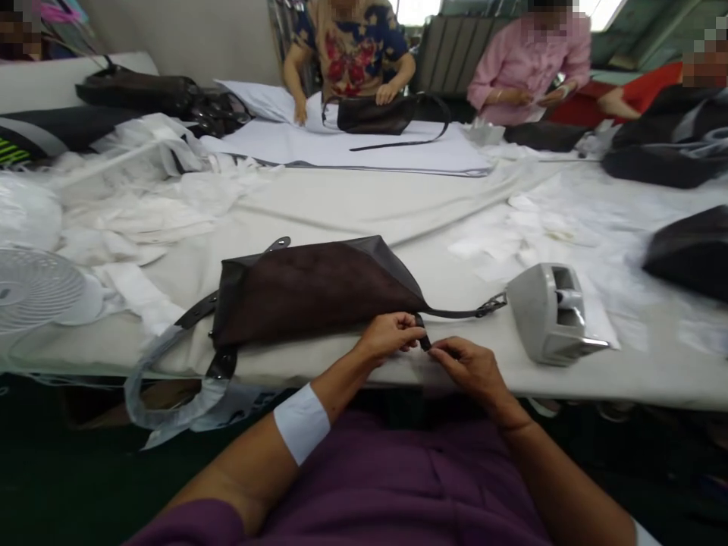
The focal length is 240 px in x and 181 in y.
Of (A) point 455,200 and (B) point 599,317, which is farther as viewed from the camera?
(A) point 455,200

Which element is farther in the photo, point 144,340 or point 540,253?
point 540,253

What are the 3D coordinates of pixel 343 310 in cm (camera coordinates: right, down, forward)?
(-3.3, 8.0, 37.5)

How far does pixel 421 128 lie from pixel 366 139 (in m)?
0.37

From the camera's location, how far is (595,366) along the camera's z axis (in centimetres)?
39.6

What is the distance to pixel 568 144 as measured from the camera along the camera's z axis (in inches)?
43.79

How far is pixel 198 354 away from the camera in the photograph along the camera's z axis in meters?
0.38

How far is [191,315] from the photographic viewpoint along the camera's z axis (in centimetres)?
42.6

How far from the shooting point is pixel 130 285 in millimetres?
478

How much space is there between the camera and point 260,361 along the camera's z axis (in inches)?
15.18

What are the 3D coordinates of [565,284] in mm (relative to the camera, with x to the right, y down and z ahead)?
(360, 29, 428)

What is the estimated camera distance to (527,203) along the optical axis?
2.477 ft

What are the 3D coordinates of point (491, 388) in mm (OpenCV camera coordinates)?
(155, 187, 286)

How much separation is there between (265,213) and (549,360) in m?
0.78

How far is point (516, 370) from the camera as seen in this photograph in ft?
1.31

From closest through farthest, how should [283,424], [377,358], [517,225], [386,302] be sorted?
[283,424] → [377,358] → [386,302] → [517,225]

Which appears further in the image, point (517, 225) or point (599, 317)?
point (517, 225)

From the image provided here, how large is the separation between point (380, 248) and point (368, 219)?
0.29 meters

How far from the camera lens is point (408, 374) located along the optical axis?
0.38 metres

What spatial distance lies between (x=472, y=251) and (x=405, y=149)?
0.77m

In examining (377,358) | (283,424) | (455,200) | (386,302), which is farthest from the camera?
(455,200)

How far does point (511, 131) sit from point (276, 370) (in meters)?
1.48

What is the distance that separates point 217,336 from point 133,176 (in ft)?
2.55
